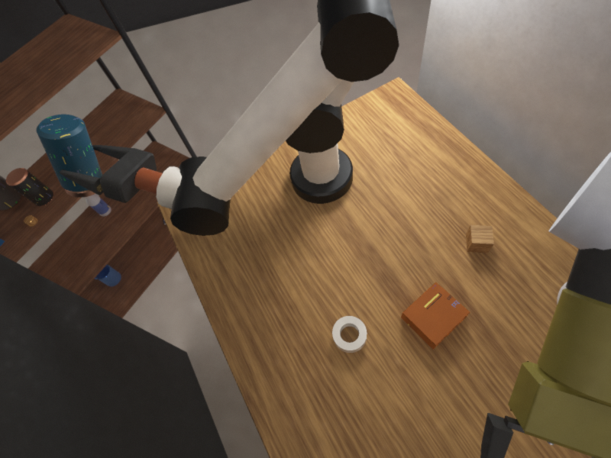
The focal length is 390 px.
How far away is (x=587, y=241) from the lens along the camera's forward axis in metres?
0.307

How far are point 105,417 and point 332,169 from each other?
0.690m

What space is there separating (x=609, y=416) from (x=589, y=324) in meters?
0.076

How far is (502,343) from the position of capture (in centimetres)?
62.0

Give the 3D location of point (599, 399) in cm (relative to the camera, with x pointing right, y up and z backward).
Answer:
(22.3, -13.0, -29.3)

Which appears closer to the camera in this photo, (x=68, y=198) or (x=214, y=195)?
(x=214, y=195)

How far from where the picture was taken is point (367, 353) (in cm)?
63.9

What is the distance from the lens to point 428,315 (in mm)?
628

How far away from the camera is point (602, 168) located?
0.290 meters

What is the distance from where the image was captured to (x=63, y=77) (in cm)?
106.8

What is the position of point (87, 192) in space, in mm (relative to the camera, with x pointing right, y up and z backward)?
(-433, 72, -768)

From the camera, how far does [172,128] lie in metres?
2.206

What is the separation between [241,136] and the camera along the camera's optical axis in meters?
0.597

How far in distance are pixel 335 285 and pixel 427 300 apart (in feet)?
0.527

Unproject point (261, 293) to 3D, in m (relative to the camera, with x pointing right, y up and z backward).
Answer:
(-0.081, -0.119, -0.714)

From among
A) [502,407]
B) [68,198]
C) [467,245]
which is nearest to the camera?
[502,407]

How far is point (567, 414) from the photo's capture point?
0.311 metres

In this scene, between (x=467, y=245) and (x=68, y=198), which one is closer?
(x=467, y=245)

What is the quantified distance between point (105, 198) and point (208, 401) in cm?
92.7

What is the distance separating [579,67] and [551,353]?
519 millimetres

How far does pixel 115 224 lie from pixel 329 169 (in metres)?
1.139

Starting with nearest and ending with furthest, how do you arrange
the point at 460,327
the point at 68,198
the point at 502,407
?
the point at 502,407 → the point at 460,327 → the point at 68,198
